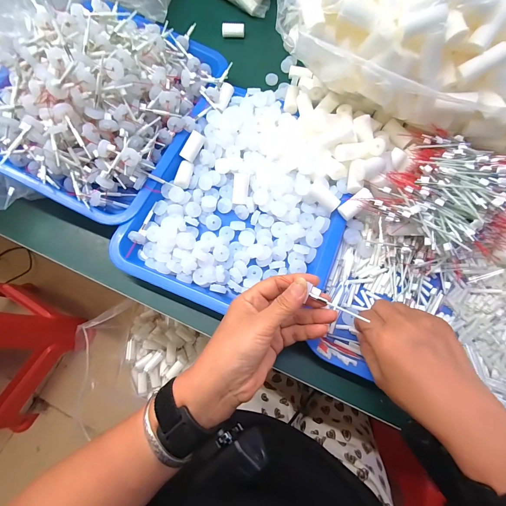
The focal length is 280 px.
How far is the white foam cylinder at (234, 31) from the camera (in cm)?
51.6
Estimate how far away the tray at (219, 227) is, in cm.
36.9
